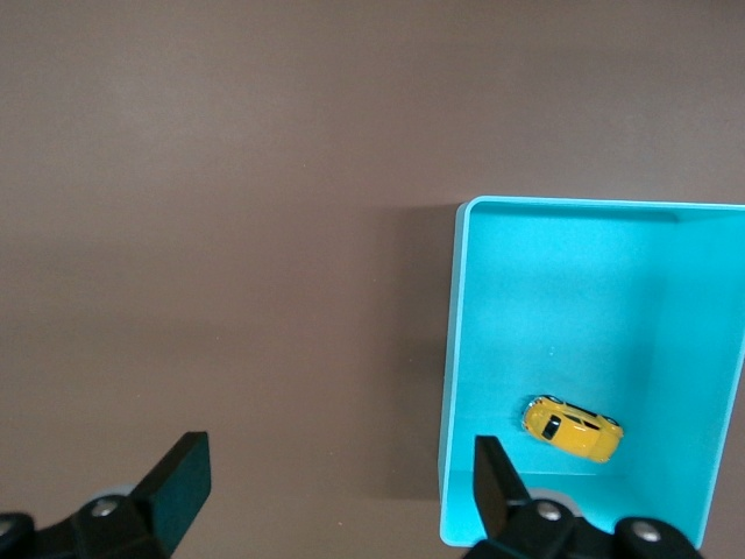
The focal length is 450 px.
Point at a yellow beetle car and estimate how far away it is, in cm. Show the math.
Position in the image: (572, 427)
Edges: (525, 413), (618, 445)
Size in the image = sqrt((618 - 525)**2 + (445 - 413)**2) = 98 px
Actual size ~ 9.8 cm
Distance from the camera = focal length * actual size / size in the image = 450 * 9.8 / 98 = 45.0 cm
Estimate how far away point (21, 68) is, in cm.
42.6
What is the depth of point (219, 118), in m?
0.433
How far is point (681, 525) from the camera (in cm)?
42.4
